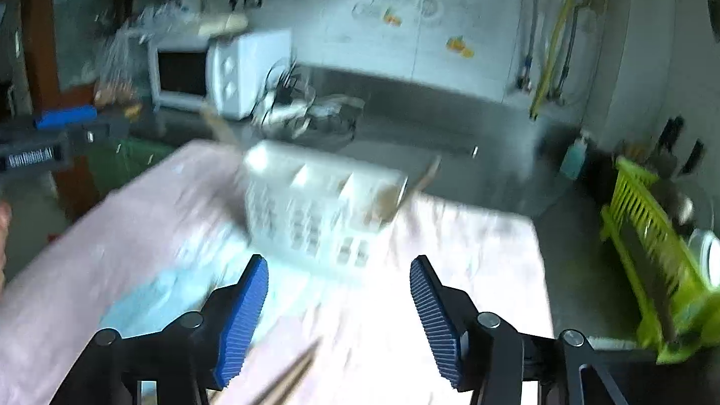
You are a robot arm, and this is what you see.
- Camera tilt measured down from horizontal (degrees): 36
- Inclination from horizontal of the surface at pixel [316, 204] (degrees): 90
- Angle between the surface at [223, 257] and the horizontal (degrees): 1
